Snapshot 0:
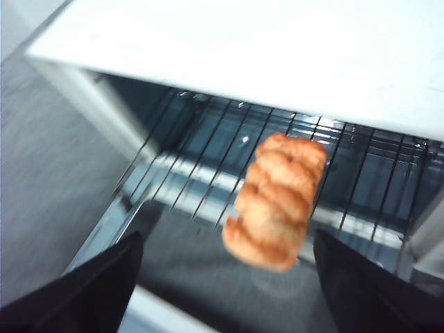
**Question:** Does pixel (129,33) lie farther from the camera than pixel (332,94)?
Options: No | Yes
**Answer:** Yes

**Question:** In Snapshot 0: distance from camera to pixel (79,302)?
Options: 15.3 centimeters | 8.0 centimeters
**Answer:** 8.0 centimeters

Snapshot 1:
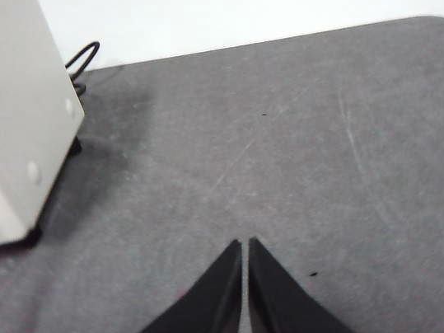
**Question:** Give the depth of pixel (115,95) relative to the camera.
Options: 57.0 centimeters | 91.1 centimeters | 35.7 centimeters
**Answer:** 57.0 centimeters

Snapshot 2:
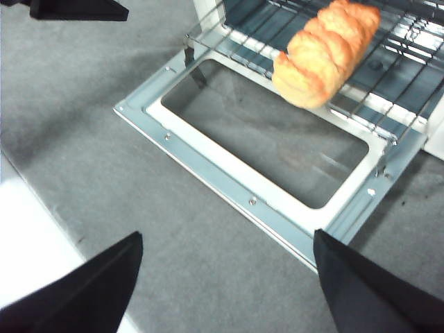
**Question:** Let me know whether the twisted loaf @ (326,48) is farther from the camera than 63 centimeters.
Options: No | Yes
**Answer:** No

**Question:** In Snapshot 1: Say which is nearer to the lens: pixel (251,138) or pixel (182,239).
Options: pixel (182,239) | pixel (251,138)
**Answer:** pixel (182,239)

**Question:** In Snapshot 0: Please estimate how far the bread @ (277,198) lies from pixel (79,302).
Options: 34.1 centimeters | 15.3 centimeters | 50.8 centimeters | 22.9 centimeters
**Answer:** 15.3 centimeters

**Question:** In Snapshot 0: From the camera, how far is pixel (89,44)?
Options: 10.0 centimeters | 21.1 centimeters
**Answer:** 21.1 centimeters

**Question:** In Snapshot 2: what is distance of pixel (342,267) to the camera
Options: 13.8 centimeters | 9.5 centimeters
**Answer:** 9.5 centimeters

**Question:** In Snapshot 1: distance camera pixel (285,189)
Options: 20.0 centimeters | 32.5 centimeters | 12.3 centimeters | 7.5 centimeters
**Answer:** 32.5 centimeters

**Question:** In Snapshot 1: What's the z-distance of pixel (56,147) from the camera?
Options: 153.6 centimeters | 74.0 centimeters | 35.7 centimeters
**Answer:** 35.7 centimeters

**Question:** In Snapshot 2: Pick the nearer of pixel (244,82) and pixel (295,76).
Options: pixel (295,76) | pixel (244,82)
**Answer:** pixel (295,76)

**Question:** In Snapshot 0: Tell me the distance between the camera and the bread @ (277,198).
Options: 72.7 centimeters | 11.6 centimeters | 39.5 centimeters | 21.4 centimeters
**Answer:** 21.4 centimeters

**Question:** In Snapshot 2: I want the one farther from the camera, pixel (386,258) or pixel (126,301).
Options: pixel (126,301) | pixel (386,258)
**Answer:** pixel (386,258)

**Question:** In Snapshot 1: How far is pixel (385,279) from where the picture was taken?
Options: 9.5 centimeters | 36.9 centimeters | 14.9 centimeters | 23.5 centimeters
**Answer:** 23.5 centimeters

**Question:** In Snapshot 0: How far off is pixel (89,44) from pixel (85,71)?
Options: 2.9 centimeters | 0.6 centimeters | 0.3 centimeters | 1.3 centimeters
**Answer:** 2.9 centimeters

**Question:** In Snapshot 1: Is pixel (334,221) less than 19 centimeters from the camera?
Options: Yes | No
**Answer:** No

